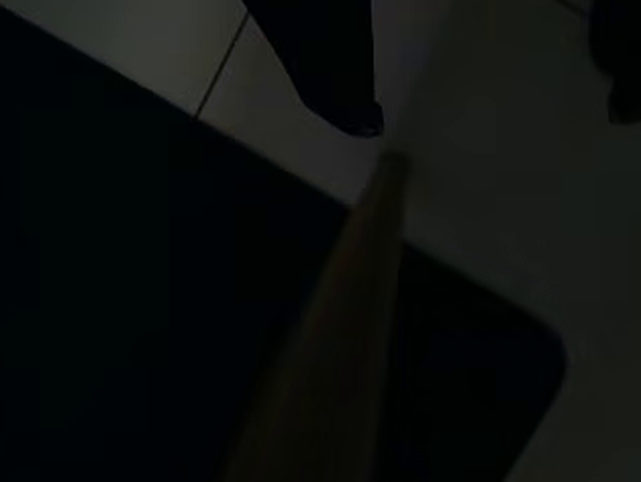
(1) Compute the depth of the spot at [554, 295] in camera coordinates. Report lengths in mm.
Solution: 658 millimetres
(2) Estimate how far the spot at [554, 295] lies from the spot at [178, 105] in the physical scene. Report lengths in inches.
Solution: 14.5 inches
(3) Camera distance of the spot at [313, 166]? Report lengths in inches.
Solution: 27.9 inches
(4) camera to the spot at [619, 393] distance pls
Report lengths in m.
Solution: 0.654 metres
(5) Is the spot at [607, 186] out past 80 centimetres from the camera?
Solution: nope
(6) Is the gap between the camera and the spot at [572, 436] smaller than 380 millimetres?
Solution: nope
